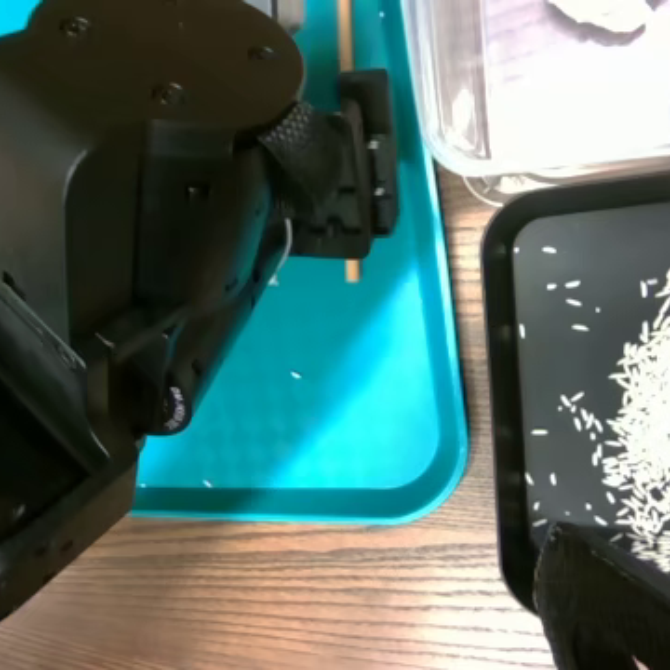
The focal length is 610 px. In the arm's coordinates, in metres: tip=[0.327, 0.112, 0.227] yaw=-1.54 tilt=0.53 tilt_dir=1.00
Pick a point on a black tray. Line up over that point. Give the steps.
Black tray: pixel (613, 254)
Where the gripper would land: (445, 347)
Error right in the image: about 0.068 m
Error up in the image: about 0.045 m
Image right, in the arm's axes = (cos(yaw), sin(yaw)) = (cos(-1.54), sin(-1.54)) = (0.031, -1.000)
Image up, in the arm's axes = (-sin(yaw), cos(yaw)) = (1.000, 0.031)
Move = error right * image right + error up * image up = 0.068 * (0.031, -1.000) + 0.045 * (1.000, 0.031) = (0.047, -0.067) m
New position = tip + move = (0.327, 0.112) + (0.047, -0.067) = (0.374, 0.045) m
Distance to move = sqrt(0.047^2 + (-0.067)^2) = 0.082 m
Lined up before moving (within 0.02 m)? 0.082 >= 0.02, so no
